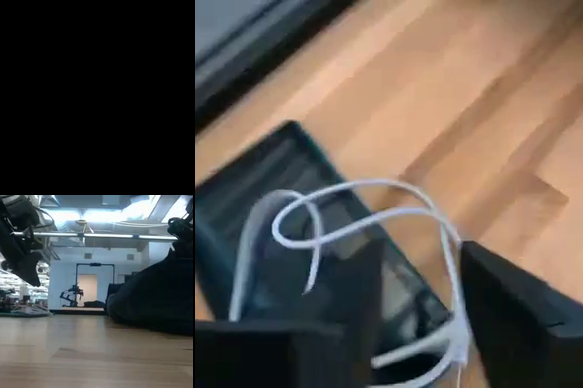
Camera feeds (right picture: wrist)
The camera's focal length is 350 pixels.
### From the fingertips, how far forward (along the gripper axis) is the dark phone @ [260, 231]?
4.5 in

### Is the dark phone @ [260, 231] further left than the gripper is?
yes

